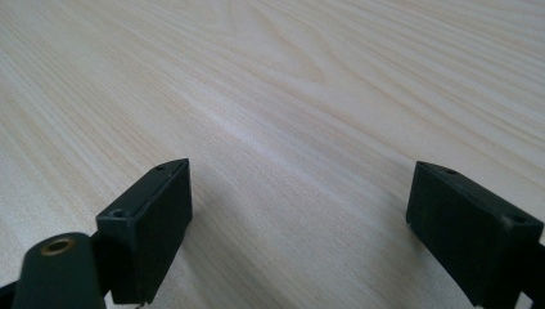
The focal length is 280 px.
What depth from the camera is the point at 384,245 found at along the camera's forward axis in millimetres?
99

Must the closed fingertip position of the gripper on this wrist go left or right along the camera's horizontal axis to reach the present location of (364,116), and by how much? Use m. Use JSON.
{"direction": "right", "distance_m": 0.033}

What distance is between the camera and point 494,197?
0.07 m

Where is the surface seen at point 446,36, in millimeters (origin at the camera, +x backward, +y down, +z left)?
(-151, -64, -95)

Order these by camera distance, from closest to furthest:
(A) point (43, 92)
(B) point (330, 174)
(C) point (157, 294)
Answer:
(C) point (157, 294) < (B) point (330, 174) < (A) point (43, 92)

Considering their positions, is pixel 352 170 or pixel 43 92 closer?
pixel 352 170

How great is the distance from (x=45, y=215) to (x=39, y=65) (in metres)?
0.09

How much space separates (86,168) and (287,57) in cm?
10.4

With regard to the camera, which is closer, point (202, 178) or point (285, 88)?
point (202, 178)

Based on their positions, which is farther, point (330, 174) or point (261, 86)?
point (261, 86)

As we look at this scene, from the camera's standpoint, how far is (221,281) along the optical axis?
93 millimetres

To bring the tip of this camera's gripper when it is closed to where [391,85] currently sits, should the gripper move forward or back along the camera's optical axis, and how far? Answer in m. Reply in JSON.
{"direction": "forward", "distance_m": 0.022}

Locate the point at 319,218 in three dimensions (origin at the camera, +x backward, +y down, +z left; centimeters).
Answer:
(-10.3, 2.4, -1.7)

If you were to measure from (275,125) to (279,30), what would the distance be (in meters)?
0.06

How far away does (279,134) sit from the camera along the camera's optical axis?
0.396ft

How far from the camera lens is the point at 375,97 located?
131mm

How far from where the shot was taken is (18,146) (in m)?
0.12

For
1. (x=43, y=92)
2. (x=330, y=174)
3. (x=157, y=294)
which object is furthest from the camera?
(x=43, y=92)

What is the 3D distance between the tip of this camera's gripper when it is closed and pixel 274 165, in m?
0.008

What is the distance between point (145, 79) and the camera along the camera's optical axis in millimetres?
137

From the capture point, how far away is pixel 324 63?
0.14 meters

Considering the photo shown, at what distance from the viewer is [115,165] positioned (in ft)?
0.37

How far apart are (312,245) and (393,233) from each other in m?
0.03

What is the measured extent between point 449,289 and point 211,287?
0.260ft

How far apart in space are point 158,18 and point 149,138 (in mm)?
82

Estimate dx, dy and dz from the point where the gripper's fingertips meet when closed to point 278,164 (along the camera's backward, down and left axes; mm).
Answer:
(-1, -3, 6)

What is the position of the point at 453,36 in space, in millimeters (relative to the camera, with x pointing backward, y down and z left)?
(-151, -64, -99)
